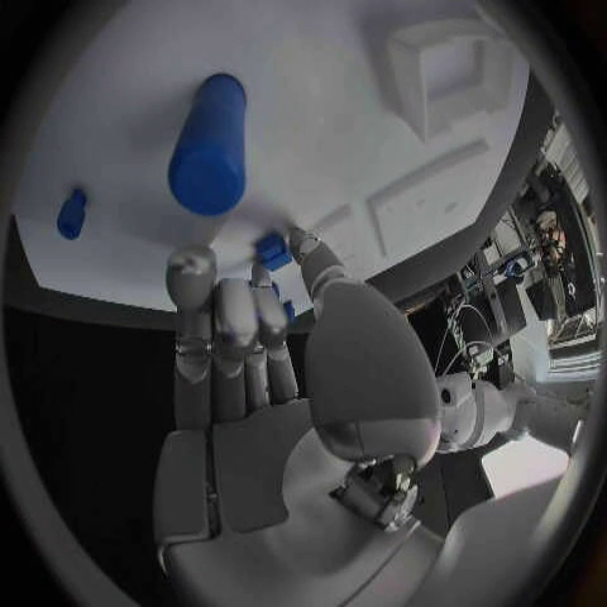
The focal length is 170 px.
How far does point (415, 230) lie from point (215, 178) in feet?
0.670

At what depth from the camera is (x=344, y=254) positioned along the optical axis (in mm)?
170

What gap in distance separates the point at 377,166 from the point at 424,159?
40 millimetres

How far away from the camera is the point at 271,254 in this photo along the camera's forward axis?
130 millimetres

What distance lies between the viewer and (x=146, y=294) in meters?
0.132

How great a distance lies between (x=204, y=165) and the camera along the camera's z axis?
0.082 feet

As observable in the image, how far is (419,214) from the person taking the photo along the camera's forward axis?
5.17 inches

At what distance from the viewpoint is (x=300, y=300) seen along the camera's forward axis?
279 mm

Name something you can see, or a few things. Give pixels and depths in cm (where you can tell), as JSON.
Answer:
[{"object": "white flat task board", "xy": [114, 89]}, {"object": "tall blue cylinder", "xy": [208, 144], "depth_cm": 2.3}, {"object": "small blue plastic peg", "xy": [271, 249], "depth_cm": 12.6}]

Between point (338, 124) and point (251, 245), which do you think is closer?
point (338, 124)

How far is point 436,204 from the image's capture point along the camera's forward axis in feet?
0.392

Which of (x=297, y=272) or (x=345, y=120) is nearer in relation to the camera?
(x=345, y=120)

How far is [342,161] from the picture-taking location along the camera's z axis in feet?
0.279

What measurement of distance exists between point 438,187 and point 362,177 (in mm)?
73

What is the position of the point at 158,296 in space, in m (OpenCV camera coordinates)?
(-0.148, -0.005, 0.145)

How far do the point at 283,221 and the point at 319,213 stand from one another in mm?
27

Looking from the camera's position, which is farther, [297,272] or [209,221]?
[297,272]

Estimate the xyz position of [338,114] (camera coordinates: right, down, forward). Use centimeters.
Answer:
(1.9, -7.2, 6.1)
